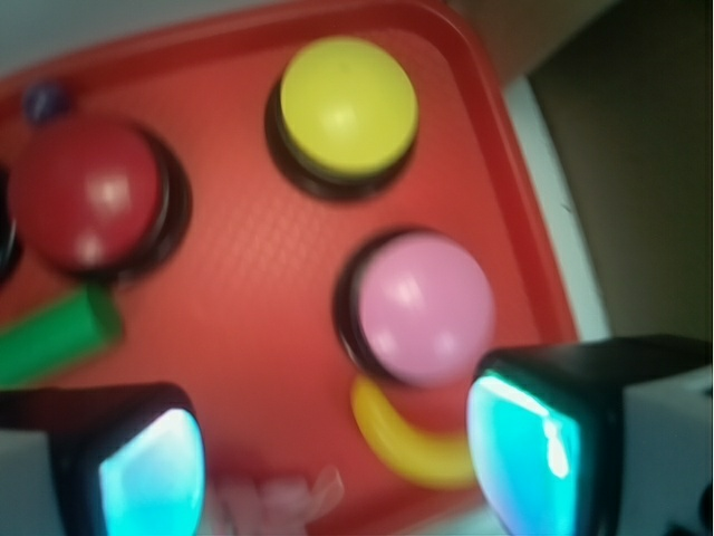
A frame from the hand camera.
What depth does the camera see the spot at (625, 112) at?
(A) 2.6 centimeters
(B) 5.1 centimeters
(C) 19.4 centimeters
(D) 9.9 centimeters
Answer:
C
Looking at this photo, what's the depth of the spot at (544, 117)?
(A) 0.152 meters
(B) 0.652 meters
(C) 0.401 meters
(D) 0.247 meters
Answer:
D
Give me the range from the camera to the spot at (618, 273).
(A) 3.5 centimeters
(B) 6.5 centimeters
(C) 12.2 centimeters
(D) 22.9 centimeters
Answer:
D
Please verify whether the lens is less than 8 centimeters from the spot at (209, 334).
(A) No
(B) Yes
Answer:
A
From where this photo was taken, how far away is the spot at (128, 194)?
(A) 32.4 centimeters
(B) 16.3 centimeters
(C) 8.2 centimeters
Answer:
B
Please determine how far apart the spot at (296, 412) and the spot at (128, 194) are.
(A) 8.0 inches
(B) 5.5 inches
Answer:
B
